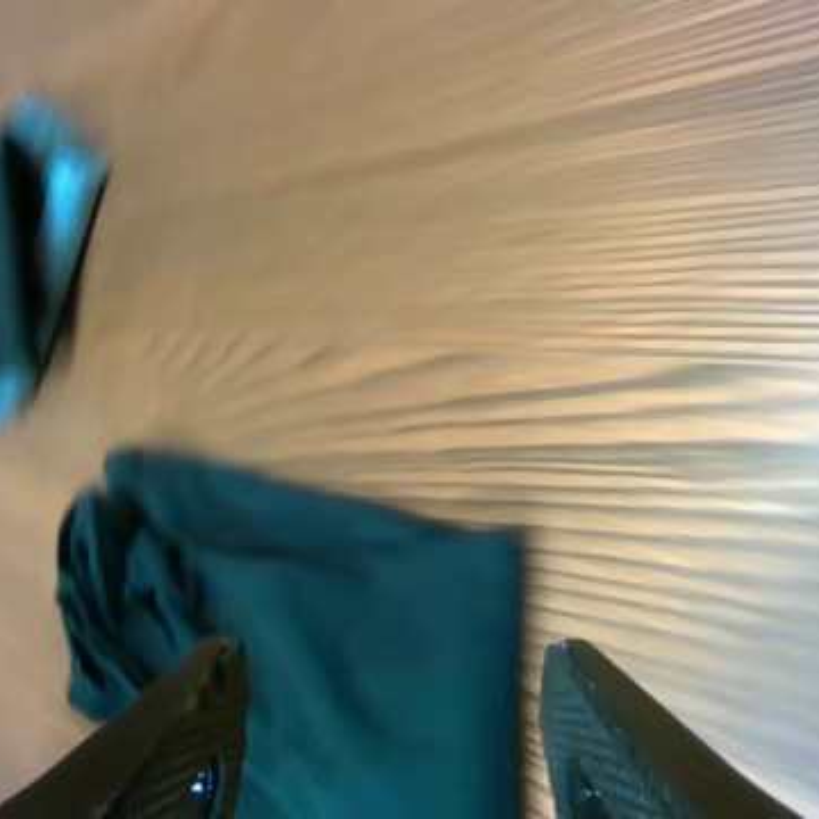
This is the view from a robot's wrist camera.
Q: left or right of the gripper, the dark garment located at (365, 594)?
A. right
B. left
A: B. left
Q: Given the gripper's current pointing direction, how far ahead of the fingertips is the dark garment located at (365, 594)?
A. 0.082 m
B. 0.177 m
C. 0.038 m
D. 0.382 m
A: B. 0.177 m
